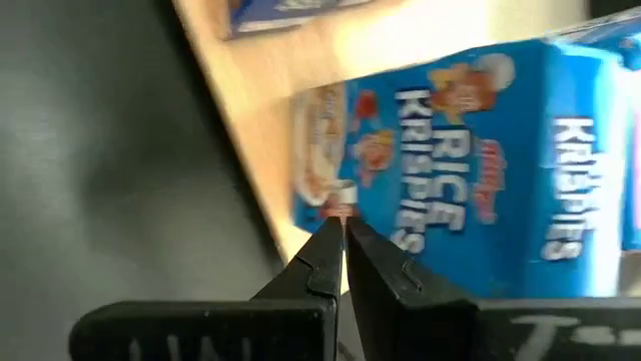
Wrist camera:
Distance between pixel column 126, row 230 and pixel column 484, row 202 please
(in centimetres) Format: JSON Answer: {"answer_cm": 18.6}
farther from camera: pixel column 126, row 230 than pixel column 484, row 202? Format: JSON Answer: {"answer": true}
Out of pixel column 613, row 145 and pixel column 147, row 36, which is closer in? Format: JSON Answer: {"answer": "pixel column 613, row 145"}
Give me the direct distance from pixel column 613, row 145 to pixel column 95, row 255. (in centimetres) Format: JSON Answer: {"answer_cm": 23.3}
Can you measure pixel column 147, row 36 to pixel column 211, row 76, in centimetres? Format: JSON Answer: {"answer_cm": 5.9}
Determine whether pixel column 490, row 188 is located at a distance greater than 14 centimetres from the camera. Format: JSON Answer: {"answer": false}
